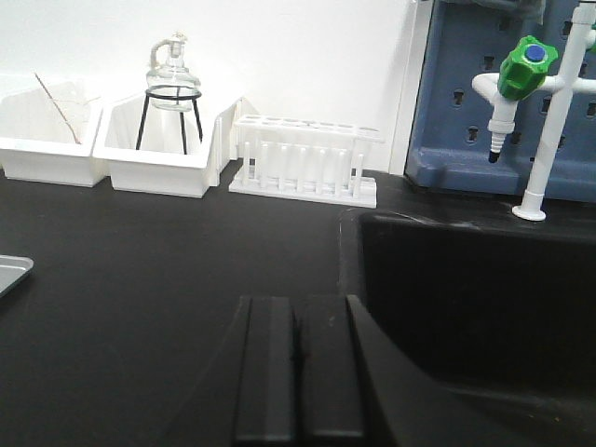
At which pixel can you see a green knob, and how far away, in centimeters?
(523,67), 41.8 centimeters

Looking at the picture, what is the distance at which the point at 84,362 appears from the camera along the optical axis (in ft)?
1.18

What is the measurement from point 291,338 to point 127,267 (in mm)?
428

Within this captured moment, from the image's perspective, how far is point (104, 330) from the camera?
39.5 cm

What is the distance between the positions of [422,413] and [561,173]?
2.517 ft

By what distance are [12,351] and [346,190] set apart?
1.535 ft

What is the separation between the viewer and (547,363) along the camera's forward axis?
0.69 m

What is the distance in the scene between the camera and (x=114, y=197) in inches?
25.33

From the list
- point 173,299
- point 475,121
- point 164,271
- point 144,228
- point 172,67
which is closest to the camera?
point 173,299

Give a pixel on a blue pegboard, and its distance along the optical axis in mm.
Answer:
[465, 103], 759 mm

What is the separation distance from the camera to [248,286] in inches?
18.55

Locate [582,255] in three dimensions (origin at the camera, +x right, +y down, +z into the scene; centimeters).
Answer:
(37.8, 6.3, 62.5)

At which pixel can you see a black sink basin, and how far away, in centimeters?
[475,298], 66.7 centimeters

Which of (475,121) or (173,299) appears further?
(475,121)

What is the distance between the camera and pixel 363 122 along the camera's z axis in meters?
0.82

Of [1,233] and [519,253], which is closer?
[1,233]

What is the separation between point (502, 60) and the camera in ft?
2.40

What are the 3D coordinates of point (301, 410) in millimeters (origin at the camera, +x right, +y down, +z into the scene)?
(0, 35, 80)

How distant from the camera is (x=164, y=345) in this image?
1.259 feet

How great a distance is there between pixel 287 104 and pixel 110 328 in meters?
0.53
